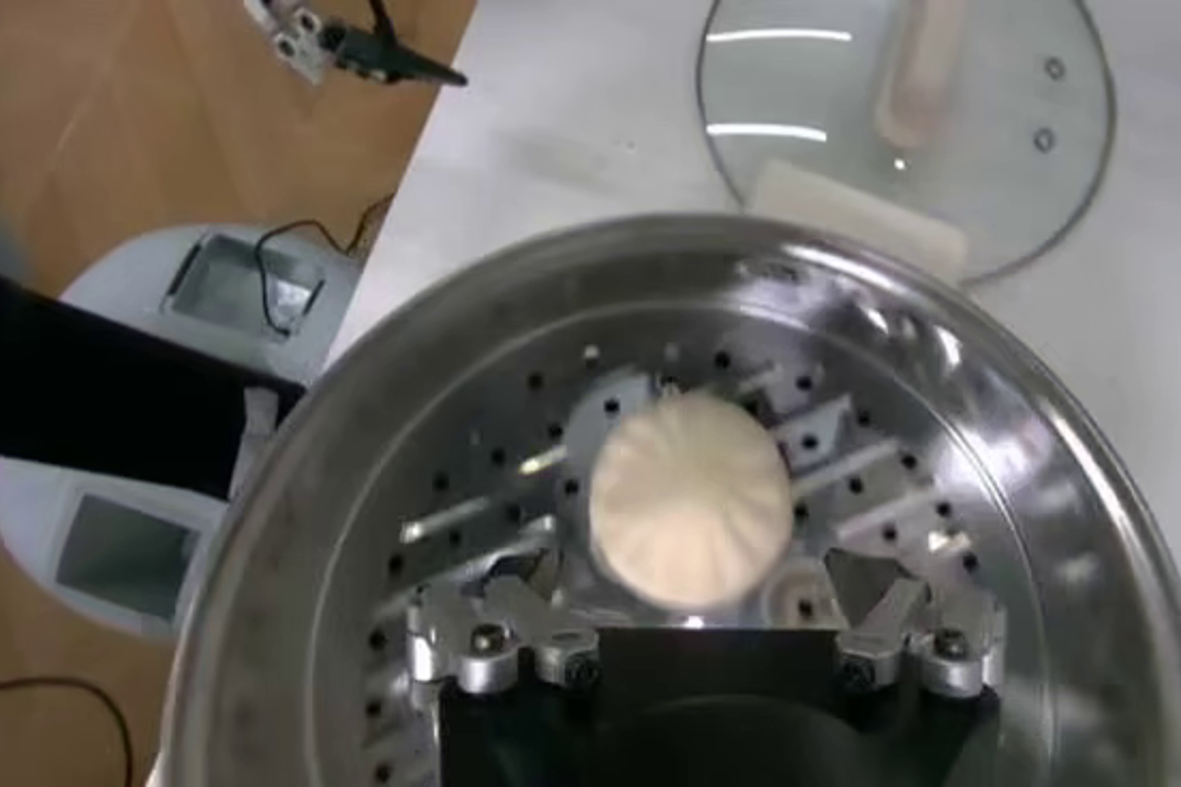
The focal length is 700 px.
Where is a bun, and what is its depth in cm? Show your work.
Position in the image: (687, 499)
Edge pixels: (651, 601), (731, 402)
Size in pixels = √((731 - 651)² + (601 - 402)²) = 214 px
Physical size ≈ 7.6 cm
Distance from the camera = focal length × physical size / size in pixels = 700 × 7.6 / 214 = 24.9 cm
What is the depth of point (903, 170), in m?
0.467
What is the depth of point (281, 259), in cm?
101.4
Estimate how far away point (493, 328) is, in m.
0.262
